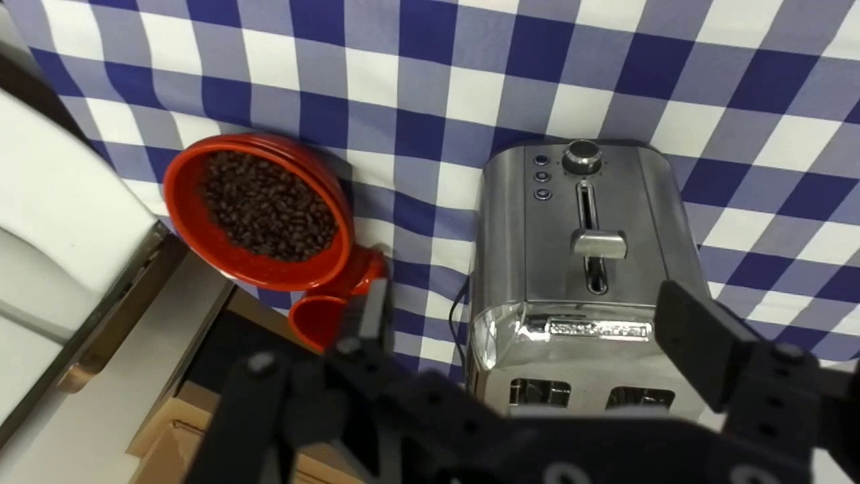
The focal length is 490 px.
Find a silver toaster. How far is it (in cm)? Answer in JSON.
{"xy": [586, 237], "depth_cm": 27.5}
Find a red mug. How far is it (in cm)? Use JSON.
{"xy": [318, 310], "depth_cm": 48.9}
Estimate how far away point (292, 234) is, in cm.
45.6
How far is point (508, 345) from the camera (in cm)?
28.6
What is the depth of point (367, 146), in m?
0.42
